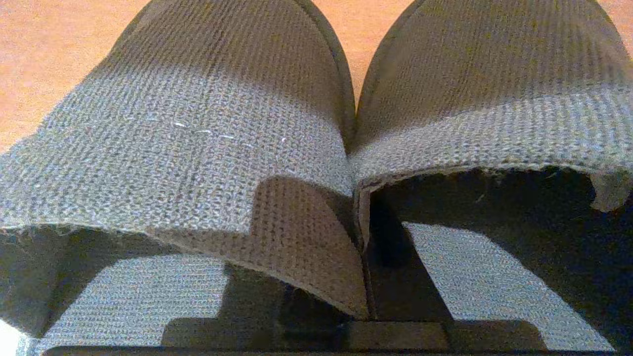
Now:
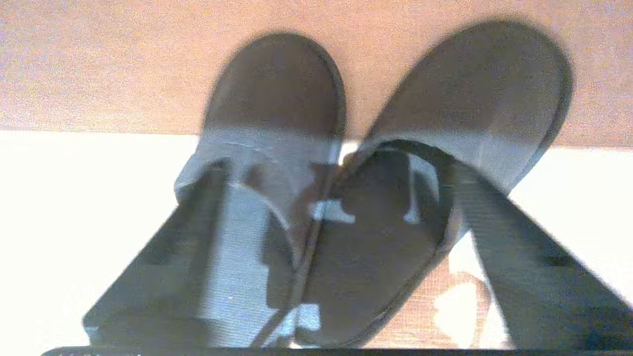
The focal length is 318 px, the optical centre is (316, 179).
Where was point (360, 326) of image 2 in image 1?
out of view
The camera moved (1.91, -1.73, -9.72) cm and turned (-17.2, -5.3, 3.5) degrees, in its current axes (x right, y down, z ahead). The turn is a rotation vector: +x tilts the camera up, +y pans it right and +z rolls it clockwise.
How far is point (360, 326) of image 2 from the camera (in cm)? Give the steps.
In image 1: out of view, so can't triangulate
Depth by eye ~ 19.3 cm
